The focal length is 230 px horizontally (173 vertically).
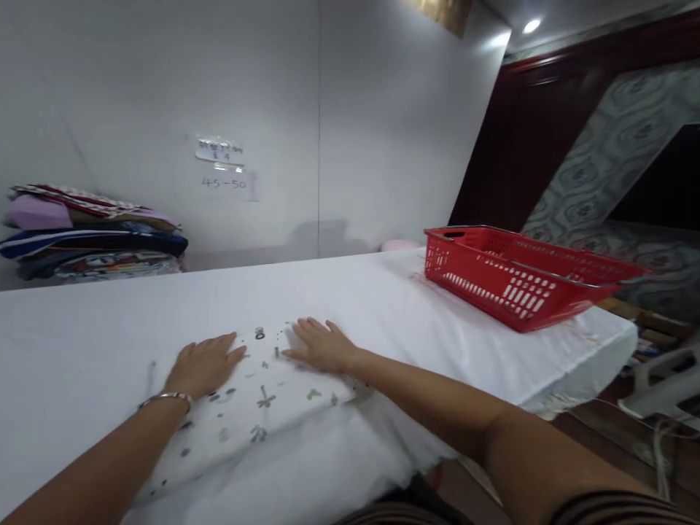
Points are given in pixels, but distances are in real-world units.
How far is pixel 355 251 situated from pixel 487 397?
1638 millimetres

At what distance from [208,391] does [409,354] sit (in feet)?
1.23

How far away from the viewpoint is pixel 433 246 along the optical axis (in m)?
0.80

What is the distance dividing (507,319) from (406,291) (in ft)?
0.93

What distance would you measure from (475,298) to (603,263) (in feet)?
1.17

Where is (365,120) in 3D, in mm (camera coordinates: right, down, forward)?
(92, -1128, 1360)

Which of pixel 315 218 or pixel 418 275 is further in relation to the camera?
pixel 315 218

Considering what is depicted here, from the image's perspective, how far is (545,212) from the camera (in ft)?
6.69

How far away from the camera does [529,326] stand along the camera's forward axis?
580 mm

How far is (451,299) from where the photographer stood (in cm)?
72.4

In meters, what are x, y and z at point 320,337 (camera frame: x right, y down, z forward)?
(-0.057, 0.193, 0.437)

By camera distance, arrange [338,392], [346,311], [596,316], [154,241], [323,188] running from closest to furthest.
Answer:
[338,392], [346,311], [596,316], [154,241], [323,188]

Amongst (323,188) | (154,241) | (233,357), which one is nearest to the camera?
(233,357)

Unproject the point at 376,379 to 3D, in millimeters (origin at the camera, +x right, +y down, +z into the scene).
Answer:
(39, 228, 333)

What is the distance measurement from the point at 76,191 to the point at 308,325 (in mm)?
1072

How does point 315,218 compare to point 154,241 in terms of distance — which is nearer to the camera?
point 154,241

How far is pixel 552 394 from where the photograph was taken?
857 millimetres

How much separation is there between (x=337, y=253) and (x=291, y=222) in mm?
541

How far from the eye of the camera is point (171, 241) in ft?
2.92

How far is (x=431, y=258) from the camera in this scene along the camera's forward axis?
0.82 meters

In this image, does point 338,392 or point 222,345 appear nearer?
point 338,392

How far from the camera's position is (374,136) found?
1436mm

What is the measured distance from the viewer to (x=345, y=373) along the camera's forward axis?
0.38m
